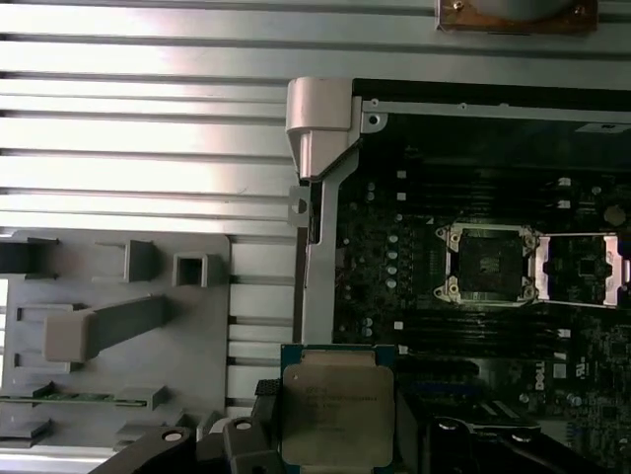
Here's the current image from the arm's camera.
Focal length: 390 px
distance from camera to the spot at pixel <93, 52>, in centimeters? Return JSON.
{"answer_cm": 39.9}
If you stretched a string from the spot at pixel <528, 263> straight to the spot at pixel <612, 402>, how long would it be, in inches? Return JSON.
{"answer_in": 5.9}
